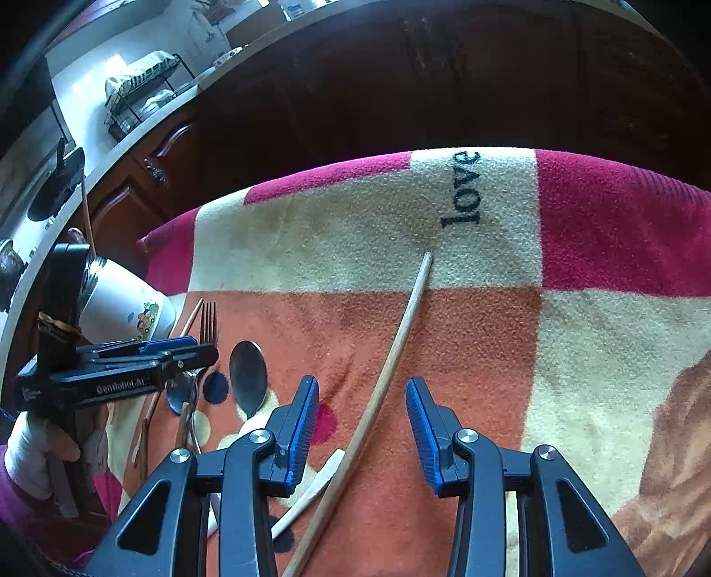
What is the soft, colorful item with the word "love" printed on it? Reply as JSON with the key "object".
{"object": "blanket"}
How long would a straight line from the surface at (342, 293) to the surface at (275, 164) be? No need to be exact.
Roughly 41 inches.
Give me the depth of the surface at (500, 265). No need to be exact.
The camera is 6 inches from the surface at (500, 265).
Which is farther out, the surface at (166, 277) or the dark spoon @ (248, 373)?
the surface at (166, 277)
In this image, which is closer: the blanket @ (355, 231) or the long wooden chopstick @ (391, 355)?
The long wooden chopstick is closest.
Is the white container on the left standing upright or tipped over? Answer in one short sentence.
The white container is tipped over on its side.
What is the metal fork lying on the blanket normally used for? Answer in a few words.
Picking up and eating food
